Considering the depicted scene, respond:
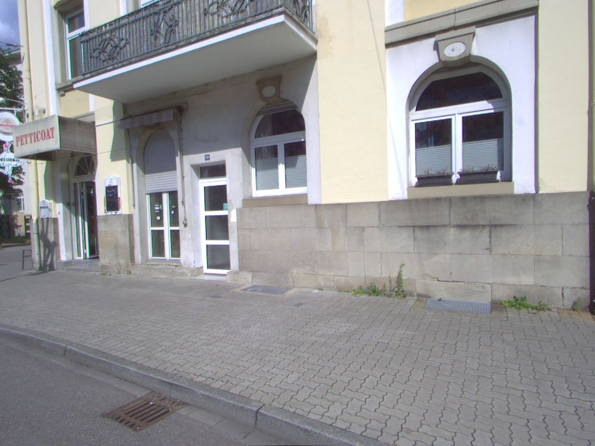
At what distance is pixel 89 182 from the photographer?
432 inches

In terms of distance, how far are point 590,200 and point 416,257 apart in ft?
7.55

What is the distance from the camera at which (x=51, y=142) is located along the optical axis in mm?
8928

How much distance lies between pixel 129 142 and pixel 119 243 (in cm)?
247

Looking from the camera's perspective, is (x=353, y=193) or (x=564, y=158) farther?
(x=353, y=193)

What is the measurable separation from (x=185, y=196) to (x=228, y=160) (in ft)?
4.64

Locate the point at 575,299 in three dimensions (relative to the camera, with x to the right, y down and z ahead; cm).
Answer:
(371, 98, 496)

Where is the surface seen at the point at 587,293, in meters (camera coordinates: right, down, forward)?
(3.81, 0.90, 4.90)

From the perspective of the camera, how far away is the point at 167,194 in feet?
29.5

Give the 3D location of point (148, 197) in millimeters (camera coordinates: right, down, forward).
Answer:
(-3833, -621, 9269)

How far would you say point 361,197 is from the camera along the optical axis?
635 cm

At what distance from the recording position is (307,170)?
7.07 metres

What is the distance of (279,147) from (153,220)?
12.3ft

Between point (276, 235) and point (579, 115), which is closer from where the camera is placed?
point (579, 115)

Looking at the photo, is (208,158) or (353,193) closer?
(353,193)

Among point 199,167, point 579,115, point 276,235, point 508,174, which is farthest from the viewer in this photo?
point 199,167

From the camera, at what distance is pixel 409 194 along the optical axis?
6016 millimetres

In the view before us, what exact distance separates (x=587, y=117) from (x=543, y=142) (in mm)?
539

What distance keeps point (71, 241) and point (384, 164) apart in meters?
9.53

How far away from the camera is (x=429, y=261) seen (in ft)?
18.9

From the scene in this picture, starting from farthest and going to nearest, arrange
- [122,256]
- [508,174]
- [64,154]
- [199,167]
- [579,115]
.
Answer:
[64,154]
[122,256]
[199,167]
[508,174]
[579,115]

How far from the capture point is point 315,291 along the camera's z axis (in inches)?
260

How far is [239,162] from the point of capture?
24.8ft
